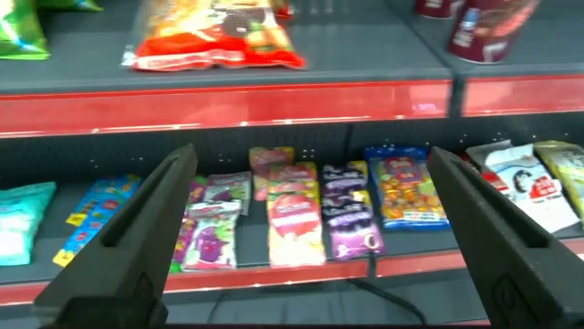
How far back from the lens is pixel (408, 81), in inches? 12.3in
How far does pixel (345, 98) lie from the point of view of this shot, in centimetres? 31.0cm
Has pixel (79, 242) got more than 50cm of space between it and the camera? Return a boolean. true
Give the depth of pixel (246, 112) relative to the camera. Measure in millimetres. 305mm
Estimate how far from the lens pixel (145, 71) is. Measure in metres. 0.311m
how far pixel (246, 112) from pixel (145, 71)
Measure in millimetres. 115mm
